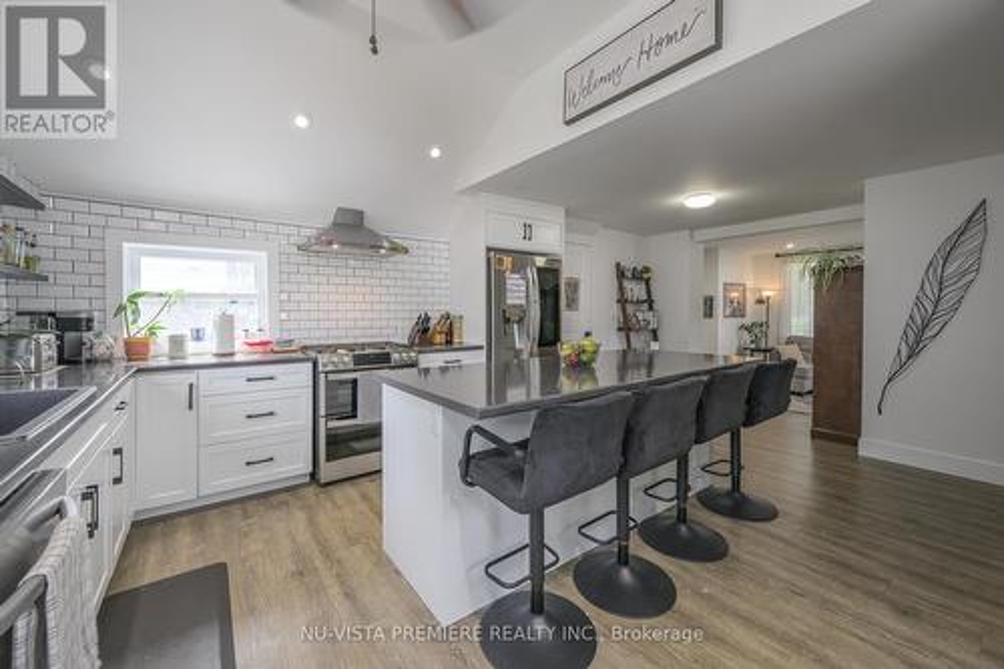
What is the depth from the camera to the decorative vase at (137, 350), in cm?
282.2
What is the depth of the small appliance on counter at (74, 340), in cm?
263.4
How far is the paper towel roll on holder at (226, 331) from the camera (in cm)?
325.0
